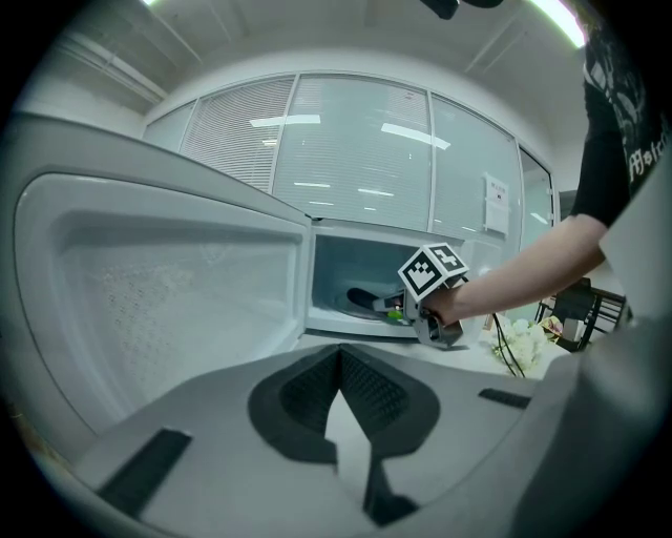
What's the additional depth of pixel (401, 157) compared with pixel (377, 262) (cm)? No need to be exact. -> 32 centimetres
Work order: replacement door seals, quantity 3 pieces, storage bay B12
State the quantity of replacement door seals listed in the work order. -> 3 pieces
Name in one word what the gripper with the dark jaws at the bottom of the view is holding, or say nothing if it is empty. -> Nothing
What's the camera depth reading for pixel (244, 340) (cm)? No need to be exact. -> 15 centimetres
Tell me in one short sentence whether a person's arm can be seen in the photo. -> Yes, a person's arm is visible on the right.
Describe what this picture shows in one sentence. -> A person's hand works a device with black-and-white marker patterns at the opening of a white microwave with its door open, in a room with glass partitions, while the camera's own gripper jaws appear in the foreground.
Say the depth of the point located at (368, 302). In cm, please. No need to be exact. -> 39 centimetres
